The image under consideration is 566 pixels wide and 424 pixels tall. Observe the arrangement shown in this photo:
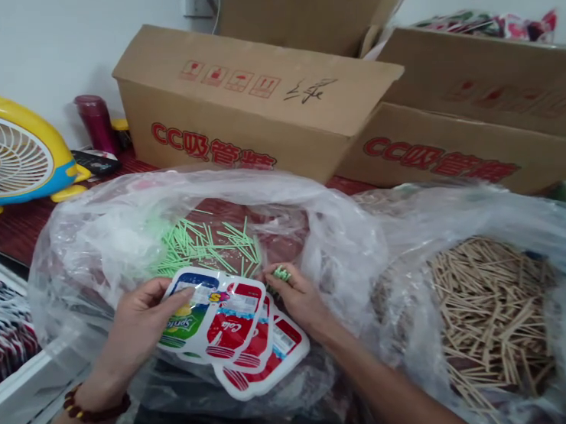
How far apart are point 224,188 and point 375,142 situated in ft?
1.553

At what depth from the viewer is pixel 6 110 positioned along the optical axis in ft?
0.888

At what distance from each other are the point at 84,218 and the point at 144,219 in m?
0.086

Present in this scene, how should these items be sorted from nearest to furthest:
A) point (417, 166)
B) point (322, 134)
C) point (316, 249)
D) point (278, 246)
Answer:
1. point (322, 134)
2. point (316, 249)
3. point (278, 246)
4. point (417, 166)

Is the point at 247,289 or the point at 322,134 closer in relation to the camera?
the point at 247,289

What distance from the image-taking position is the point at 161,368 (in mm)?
299

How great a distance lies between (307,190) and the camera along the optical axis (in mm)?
380

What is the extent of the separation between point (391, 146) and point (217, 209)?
46.0cm

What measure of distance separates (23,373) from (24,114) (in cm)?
53.5

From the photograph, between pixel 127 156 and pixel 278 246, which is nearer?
pixel 278 246

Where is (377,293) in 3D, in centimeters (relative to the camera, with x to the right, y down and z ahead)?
(14.1, 16.8, 42.1)

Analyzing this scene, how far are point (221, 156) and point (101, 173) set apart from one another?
1.006 ft

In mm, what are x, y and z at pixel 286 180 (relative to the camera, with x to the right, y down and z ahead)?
(3, -64, 379)

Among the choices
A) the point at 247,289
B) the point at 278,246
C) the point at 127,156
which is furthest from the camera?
the point at 127,156

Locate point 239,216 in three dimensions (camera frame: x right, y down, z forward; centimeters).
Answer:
(-9.7, 1.5, 52.7)

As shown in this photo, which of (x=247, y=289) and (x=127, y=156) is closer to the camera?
(x=247, y=289)

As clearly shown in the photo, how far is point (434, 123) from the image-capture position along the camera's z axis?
600 millimetres

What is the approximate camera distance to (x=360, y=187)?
0.756 metres

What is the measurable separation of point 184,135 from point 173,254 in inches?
12.55

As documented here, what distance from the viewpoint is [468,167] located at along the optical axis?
0.676 meters

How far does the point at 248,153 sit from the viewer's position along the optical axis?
44.6 centimetres

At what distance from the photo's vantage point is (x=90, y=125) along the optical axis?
1.618 feet

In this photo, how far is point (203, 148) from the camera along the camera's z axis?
471mm
